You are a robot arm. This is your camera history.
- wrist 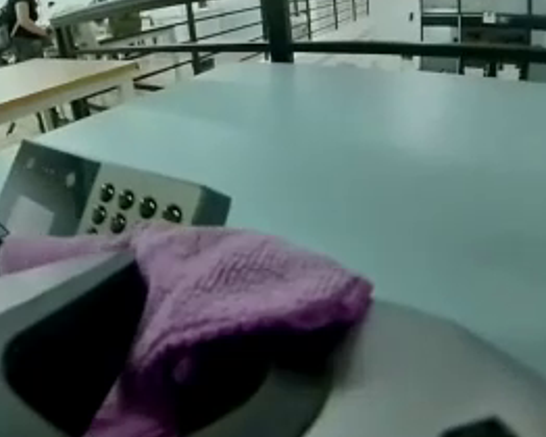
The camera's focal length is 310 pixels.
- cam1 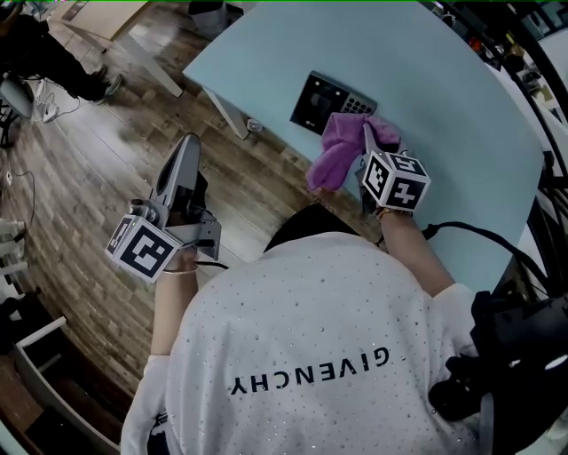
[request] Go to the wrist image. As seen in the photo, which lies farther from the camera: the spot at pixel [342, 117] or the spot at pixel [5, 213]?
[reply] spot at pixel [342, 117]
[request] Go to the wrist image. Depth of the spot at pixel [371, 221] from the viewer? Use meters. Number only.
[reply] 0.29
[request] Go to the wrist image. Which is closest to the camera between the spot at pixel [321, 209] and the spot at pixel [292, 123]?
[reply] spot at pixel [321, 209]
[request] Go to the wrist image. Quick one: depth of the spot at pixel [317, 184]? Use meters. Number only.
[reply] 0.34
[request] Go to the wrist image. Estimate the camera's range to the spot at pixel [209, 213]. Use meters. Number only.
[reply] 0.14
